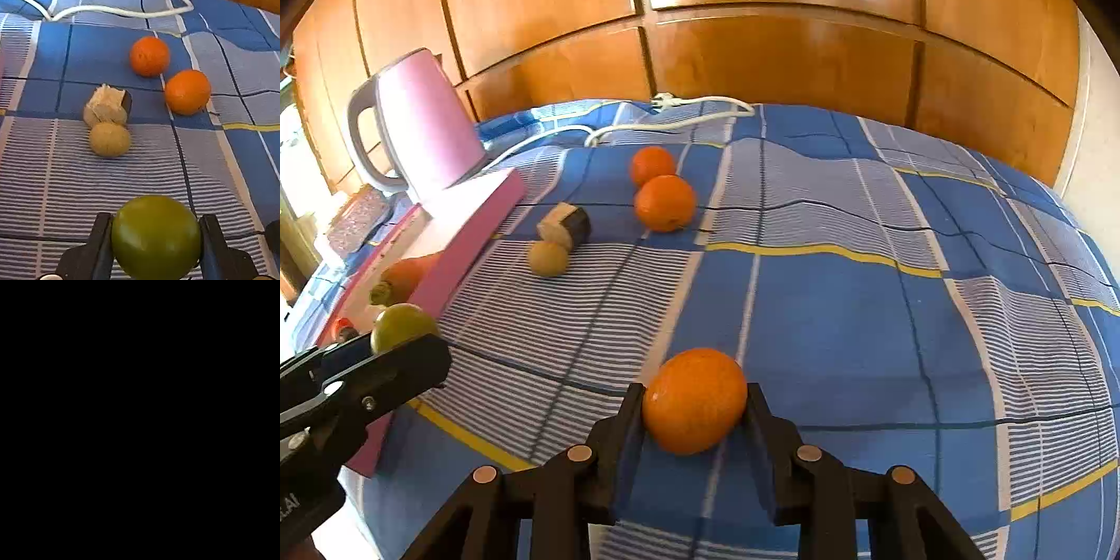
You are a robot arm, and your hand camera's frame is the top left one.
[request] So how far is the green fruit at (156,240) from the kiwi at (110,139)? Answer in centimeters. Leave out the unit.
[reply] 11.9
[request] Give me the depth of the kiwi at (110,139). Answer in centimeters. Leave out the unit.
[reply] 21.1
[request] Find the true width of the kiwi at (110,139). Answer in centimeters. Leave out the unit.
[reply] 2.8
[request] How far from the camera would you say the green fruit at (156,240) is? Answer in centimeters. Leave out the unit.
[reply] 10.0
